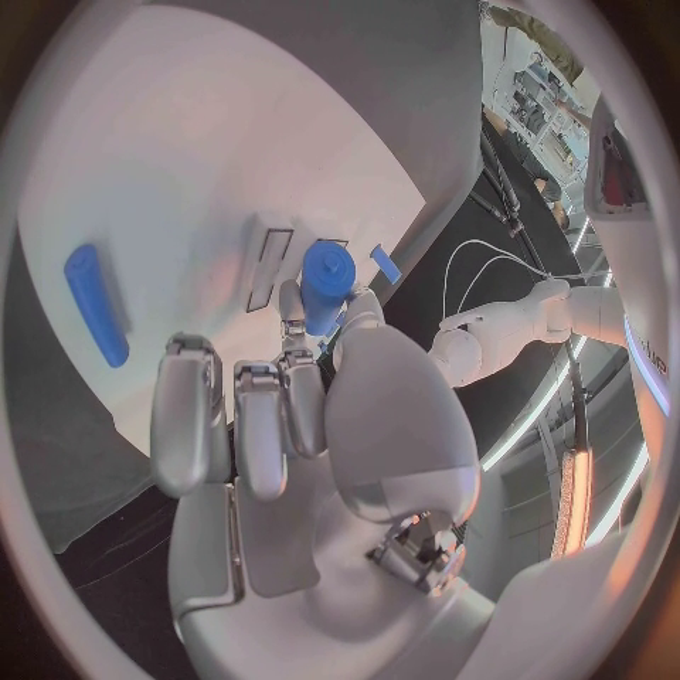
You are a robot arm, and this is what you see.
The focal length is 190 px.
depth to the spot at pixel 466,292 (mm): 585
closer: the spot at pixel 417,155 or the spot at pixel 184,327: spot at pixel 184,327
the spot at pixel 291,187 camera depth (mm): 95
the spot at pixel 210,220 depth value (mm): 74
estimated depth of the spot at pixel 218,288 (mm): 106
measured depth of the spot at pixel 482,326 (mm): 288
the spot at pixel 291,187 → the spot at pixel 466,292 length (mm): 710
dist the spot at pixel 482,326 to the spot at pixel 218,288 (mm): 391
